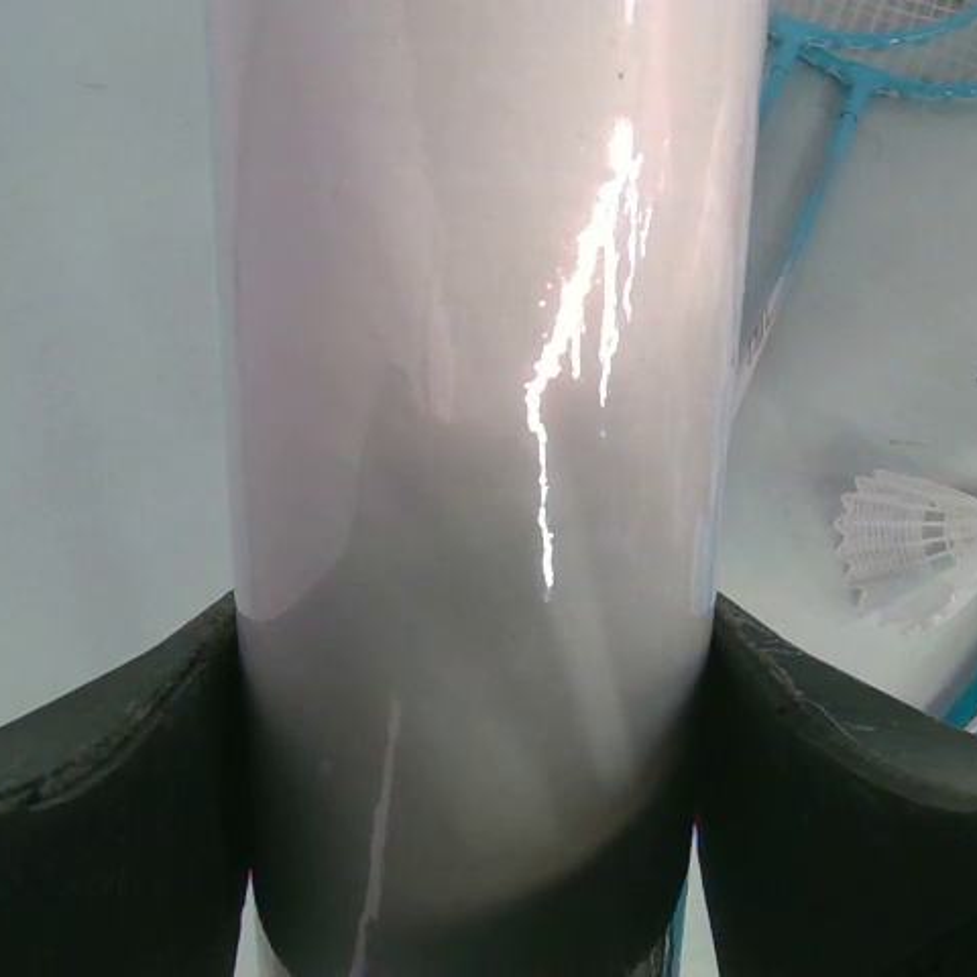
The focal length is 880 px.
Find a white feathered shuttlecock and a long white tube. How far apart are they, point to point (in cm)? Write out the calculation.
White feathered shuttlecock: at (929, 538), depth: about 35.8 cm
Long white tube: at (485, 151), depth: about 7.8 cm
Offset across the image: about 18.8 cm
Depth offset = 35.8 - 7.8 = 28.0 cm
Distance = sqrt(offset across the image^2 + depth offset^2) = sqrt(18.8^2 + 28.0^2) = 33.7 cm
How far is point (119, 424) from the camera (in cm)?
38.2
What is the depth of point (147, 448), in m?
0.378
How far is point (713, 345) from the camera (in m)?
0.093
